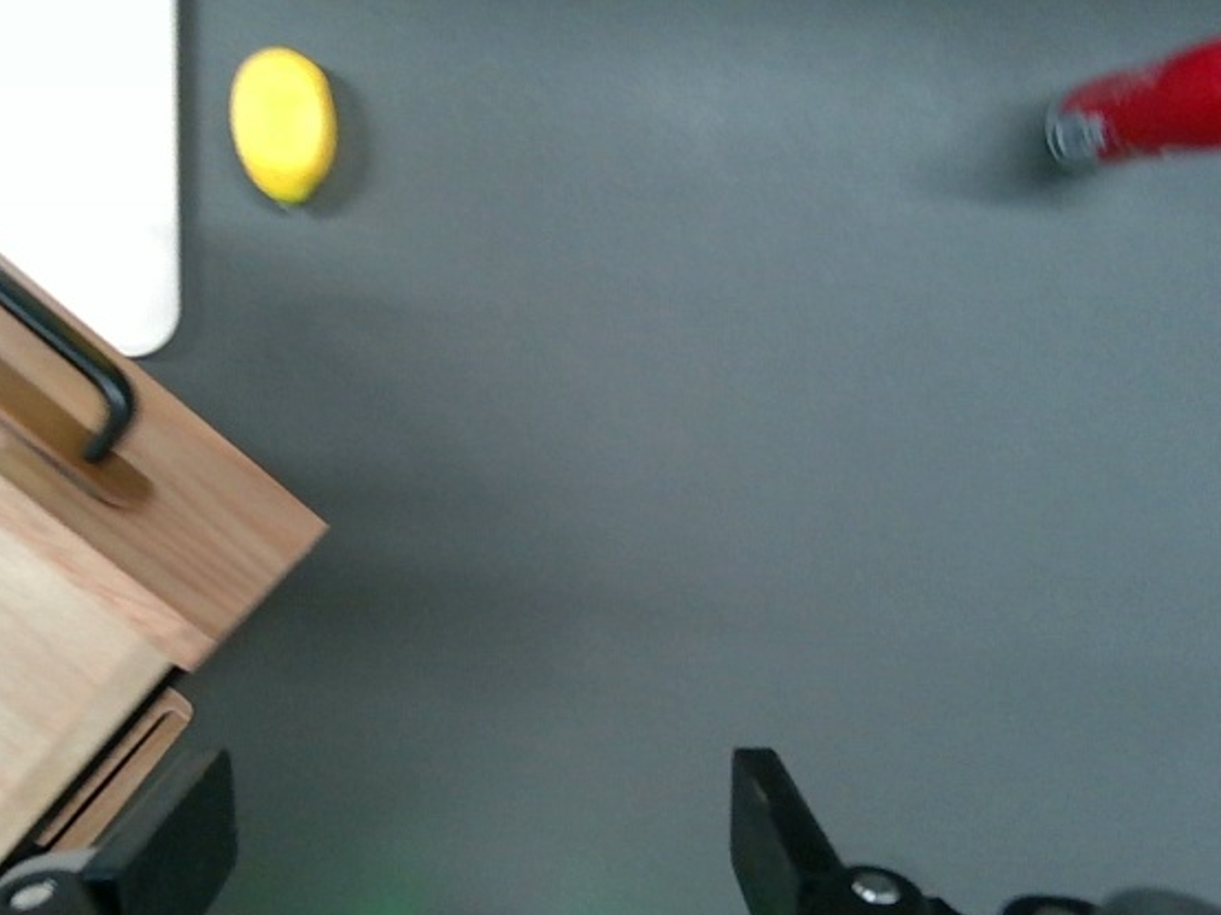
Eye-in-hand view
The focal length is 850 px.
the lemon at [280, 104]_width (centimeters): 5.8
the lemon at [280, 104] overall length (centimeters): 8.3
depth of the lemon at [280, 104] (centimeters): 47.8
